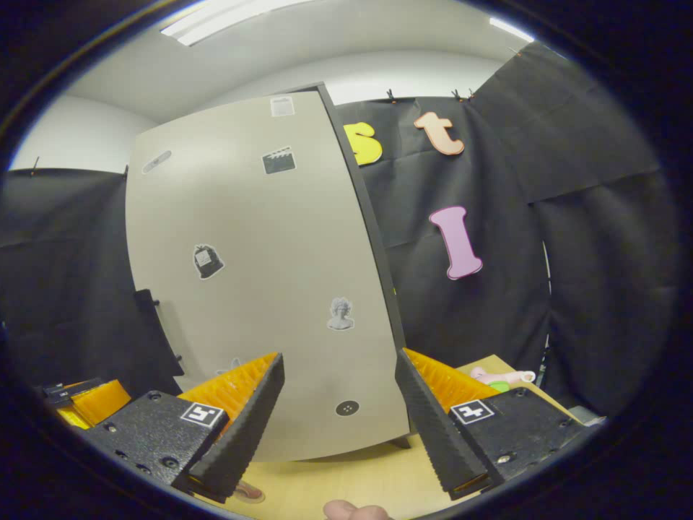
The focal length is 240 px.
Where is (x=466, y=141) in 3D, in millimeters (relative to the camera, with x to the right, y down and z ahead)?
(536, -595, 798)

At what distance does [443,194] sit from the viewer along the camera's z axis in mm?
809

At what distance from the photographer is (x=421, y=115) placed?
0.839m

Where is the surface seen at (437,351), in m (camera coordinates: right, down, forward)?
(0.344, 0.384, 0.762)

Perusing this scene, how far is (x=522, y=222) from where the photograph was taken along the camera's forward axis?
74.3 cm

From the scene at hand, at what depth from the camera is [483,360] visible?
2.020ft

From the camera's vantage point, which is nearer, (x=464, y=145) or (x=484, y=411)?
(x=484, y=411)

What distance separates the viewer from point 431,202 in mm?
816

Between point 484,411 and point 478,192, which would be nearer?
point 484,411

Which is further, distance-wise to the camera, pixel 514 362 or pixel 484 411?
pixel 514 362

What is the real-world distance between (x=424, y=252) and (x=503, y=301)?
1.300ft

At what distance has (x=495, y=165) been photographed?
30.42 inches

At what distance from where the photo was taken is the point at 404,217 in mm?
827

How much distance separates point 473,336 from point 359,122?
1114 millimetres

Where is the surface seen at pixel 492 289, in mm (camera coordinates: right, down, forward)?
(559, 121, 753)

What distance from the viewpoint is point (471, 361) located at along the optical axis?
0.740 m

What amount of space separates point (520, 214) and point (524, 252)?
6.91 inches

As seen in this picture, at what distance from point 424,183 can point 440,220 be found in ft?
0.588

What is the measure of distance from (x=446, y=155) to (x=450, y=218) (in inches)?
12.45

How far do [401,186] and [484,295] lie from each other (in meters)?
0.568

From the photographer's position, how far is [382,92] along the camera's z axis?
0.875 meters
